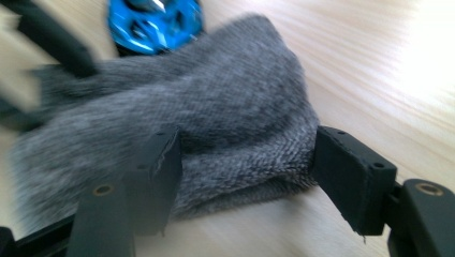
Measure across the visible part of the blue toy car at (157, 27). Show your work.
Physical size ~ 6.1 cm
Edges: (109, 27), (202, 27)
Size in the image = 202 - 109 = 93 px
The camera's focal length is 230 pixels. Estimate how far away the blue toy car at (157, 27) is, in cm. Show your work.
Distance from the camera = focal length * physical size / size in the image = 230 * 6.1 / 93 = 15.1 cm
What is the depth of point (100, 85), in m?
0.123
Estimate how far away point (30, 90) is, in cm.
16.1
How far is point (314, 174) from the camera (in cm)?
9.8
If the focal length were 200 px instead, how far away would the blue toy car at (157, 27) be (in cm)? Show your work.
Distance from the camera = focal length * physical size / size in the image = 200 * 6.1 / 93 = 13.1 cm
